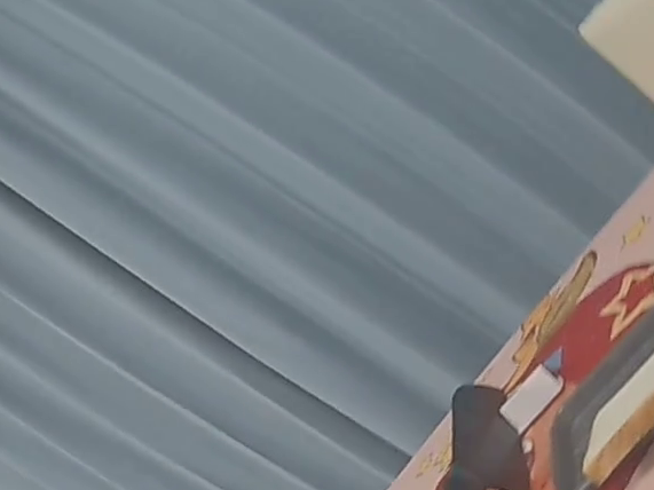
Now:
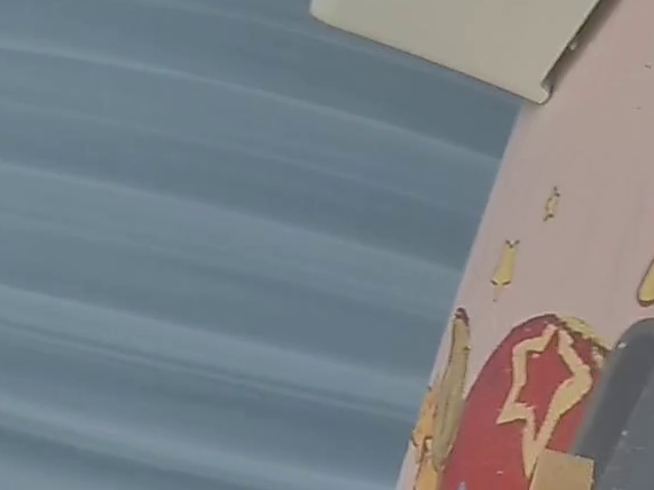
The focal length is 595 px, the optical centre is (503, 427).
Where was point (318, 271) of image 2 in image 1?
[475, 192]
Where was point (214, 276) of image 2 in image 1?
[393, 163]
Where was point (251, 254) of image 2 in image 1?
[429, 158]
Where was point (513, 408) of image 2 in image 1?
[613, 306]
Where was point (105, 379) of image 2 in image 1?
[268, 210]
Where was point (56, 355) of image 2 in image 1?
[235, 176]
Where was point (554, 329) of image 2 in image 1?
out of view
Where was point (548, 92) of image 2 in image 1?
out of view
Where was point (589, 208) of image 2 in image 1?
out of view
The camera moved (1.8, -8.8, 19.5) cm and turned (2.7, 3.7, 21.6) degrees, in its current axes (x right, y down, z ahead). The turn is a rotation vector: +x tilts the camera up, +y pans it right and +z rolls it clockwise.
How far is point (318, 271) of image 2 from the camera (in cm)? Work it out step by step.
Match in image 1: (475, 192)
Lens distortion: too large to triangulate
Depth: about 88.8 cm
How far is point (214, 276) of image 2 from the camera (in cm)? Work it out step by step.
Match in image 1: (393, 163)
Lens distortion: too large to triangulate
Depth: about 85.5 cm
